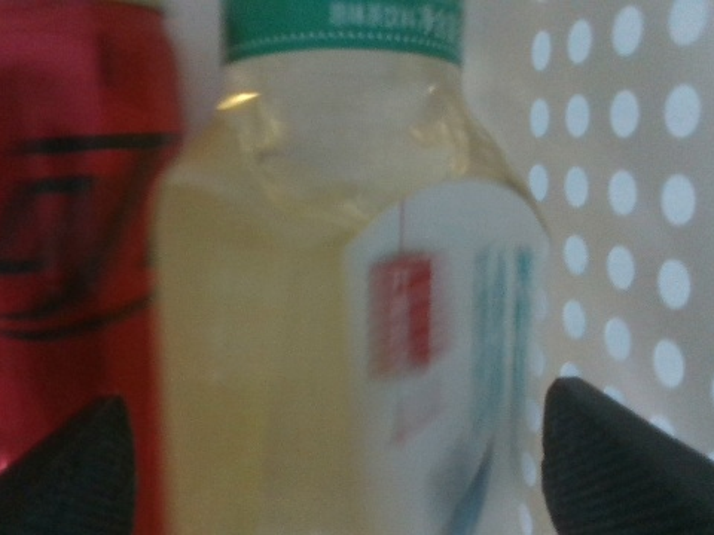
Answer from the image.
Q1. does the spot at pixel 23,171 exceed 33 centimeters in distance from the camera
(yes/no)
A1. no

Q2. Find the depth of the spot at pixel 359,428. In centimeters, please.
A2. The depth is 19.8 centimeters.

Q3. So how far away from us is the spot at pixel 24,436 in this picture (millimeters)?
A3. 191 millimeters.

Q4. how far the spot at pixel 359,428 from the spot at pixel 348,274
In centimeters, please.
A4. Just about 4.6 centimeters.

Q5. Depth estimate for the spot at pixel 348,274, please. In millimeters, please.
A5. It's 191 millimeters away.

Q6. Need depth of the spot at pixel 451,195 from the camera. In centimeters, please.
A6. The camera is 19.7 centimeters from the spot at pixel 451,195.

